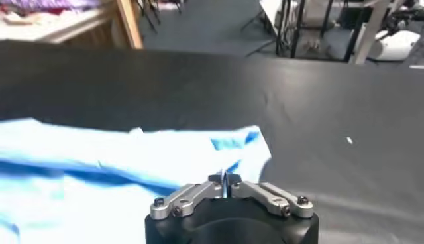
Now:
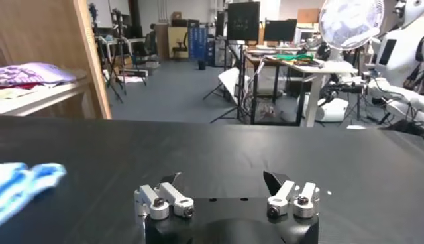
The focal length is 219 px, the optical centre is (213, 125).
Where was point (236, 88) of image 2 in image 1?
[277, 16]
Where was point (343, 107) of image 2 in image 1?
[411, 42]
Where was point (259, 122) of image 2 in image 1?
[299, 57]
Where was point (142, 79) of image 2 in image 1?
[177, 6]
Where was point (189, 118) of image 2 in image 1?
[223, 50]
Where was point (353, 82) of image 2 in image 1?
out of view
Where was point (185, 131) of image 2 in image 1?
[202, 62]
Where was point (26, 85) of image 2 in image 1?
[54, 9]
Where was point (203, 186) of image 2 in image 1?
[210, 121]
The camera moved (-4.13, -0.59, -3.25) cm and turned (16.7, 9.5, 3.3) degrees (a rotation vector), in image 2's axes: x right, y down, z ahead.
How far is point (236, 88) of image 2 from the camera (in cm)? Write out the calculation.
Same point in image 1: (277, 16)
Lens distortion: small
Corrected for the turn = (277, 16) rotated by (-16.7, -9.5, -3.3) degrees = (231, 87)
Shift in x = 231 - 236 = -5 px, too small to triangulate
Estimated depth: about 319.4 cm
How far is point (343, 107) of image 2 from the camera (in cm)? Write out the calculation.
Same point in image 1: (411, 42)
Lens distortion: small
Corrected for the turn = (411, 42) rotated by (-16.7, -9.5, -3.3) degrees = (341, 107)
Shift in x = 341 - 343 = -2 px, too small to triangulate
Estimated depth: about 246.0 cm
